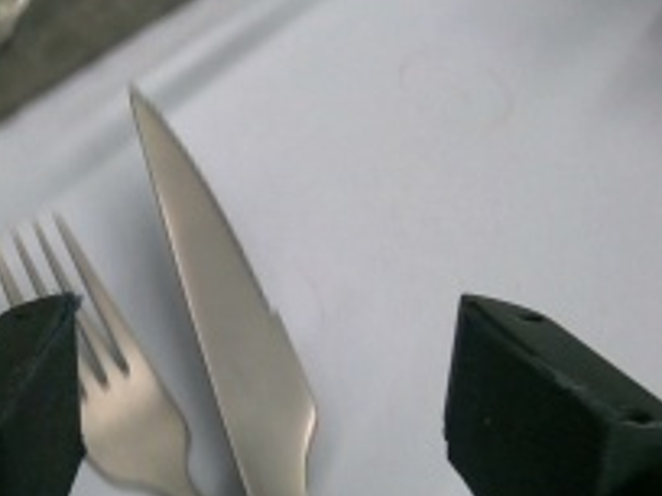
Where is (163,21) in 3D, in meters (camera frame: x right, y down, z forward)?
(-0.058, -0.078, 0.243)

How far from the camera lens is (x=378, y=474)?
163mm

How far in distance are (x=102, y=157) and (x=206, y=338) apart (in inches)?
2.99

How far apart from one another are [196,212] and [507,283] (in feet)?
0.306

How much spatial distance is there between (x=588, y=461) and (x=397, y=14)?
0.231 meters

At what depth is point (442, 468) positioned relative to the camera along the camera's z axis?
16.9 cm

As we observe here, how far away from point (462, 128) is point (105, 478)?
0.535 feet

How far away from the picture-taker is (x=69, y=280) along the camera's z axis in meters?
0.171

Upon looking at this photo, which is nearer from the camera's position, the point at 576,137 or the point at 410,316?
the point at 410,316

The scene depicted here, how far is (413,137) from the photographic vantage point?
238mm

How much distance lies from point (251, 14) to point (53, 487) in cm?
21.1

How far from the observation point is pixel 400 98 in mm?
248

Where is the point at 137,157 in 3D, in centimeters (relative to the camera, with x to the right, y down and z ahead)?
(-5.7, -2.7, 20.2)

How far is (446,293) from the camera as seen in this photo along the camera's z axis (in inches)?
7.94

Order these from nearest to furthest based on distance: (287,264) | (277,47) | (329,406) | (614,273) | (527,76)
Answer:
(329,406)
(287,264)
(614,273)
(277,47)
(527,76)

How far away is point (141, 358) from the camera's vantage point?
0.161 meters

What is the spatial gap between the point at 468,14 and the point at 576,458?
0.793 ft

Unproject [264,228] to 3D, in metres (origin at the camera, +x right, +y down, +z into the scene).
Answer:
(-0.019, -0.005, 0.198)

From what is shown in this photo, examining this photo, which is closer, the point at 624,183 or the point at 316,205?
the point at 316,205

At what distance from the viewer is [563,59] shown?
285mm

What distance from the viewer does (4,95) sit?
0.191m

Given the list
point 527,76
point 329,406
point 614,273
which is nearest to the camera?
point 329,406

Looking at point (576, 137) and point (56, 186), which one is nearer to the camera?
point (56, 186)
